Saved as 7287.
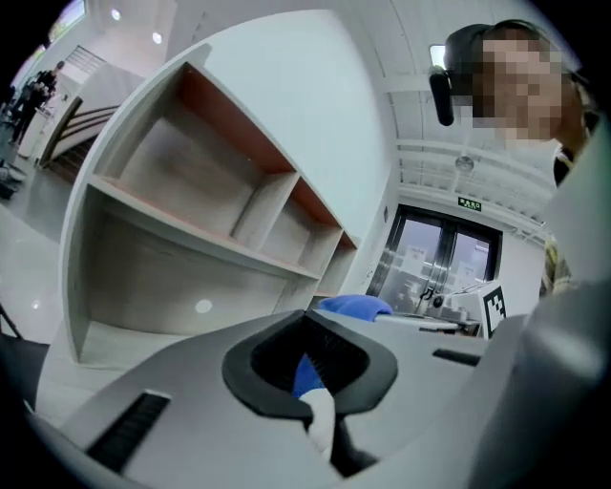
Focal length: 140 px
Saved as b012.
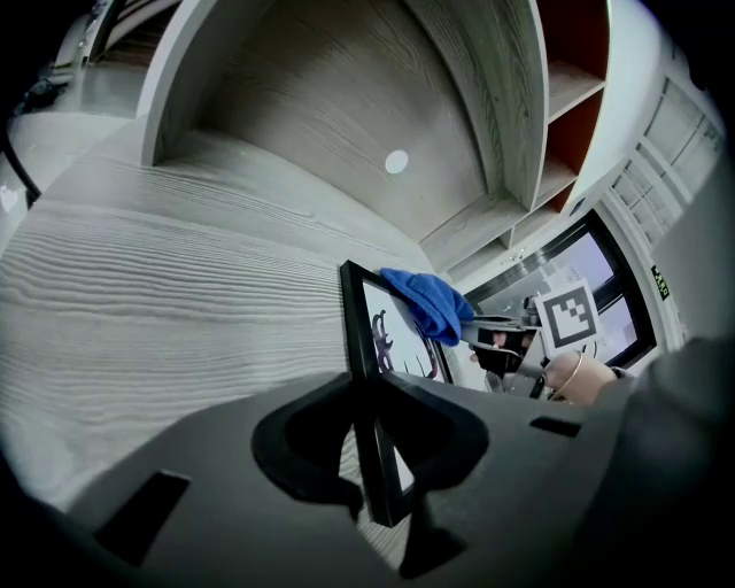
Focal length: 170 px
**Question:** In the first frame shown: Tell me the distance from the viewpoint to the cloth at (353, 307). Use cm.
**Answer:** 14.2 cm

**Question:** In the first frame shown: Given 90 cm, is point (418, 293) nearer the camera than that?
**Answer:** nope

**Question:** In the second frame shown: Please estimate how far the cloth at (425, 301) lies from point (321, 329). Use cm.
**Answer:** 11.6 cm

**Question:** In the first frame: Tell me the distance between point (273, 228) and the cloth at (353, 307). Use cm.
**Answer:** 38.7 cm

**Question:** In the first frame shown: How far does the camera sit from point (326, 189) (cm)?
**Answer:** 63.0 cm

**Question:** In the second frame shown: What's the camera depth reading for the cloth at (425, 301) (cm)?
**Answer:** 18.1 cm

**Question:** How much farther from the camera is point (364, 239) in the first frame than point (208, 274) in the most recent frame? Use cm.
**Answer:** 113.9 cm

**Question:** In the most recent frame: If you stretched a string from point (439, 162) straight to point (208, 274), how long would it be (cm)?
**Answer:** 43.1 cm

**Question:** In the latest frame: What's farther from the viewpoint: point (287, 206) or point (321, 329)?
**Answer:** point (287, 206)

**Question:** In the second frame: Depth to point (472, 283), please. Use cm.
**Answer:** 70.0 cm

